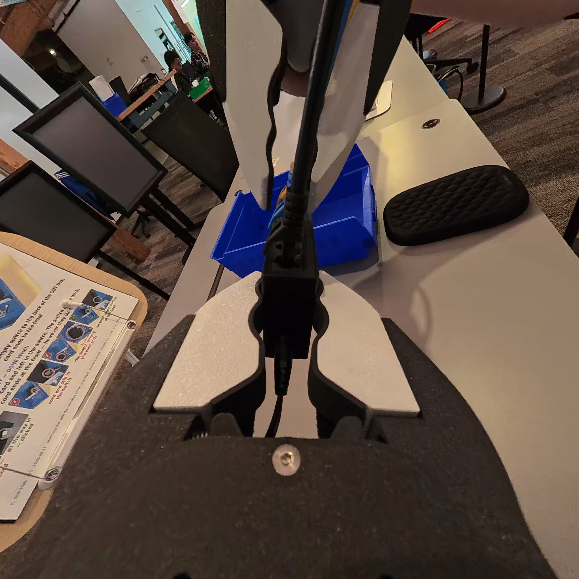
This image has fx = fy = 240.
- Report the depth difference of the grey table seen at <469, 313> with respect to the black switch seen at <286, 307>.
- 187mm
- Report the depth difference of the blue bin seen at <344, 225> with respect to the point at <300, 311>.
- 244mm
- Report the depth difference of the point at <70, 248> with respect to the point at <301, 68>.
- 735mm
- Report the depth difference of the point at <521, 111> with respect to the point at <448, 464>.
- 1319mm
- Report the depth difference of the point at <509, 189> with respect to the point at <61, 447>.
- 49mm
